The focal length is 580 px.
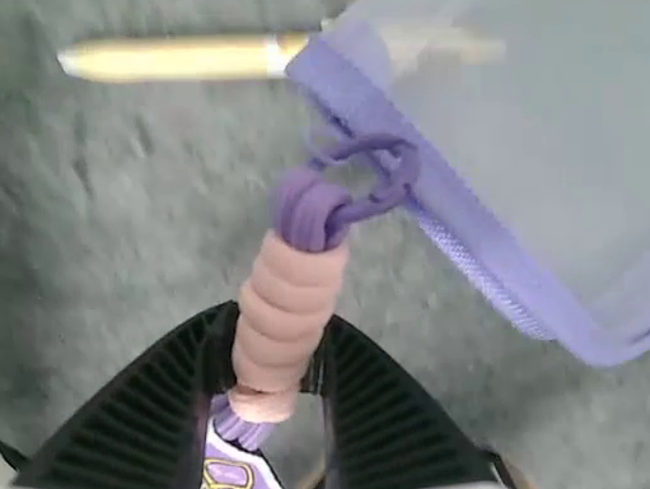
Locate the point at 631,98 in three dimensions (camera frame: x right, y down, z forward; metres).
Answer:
(0.104, -0.050, 0.201)

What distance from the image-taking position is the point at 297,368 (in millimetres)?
117

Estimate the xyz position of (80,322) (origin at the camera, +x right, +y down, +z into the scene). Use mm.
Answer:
(-107, 34, 249)

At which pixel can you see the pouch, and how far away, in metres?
(552, 139), 0.208 metres

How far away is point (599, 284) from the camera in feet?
0.775

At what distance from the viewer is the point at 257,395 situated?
0.401ft

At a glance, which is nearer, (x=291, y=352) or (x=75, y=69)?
(x=291, y=352)

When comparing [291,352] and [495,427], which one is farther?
[495,427]

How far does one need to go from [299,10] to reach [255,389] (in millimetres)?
126

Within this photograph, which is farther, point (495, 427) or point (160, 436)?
point (495, 427)

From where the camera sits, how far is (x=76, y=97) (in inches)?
7.97

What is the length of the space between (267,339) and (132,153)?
0.128 metres

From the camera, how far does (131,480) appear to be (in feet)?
0.273

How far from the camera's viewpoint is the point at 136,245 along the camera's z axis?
231mm

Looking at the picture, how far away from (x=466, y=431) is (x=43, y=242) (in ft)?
0.671

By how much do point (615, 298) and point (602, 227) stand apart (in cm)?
3.3

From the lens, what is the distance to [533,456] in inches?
11.10

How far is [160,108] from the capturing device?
0.204 m
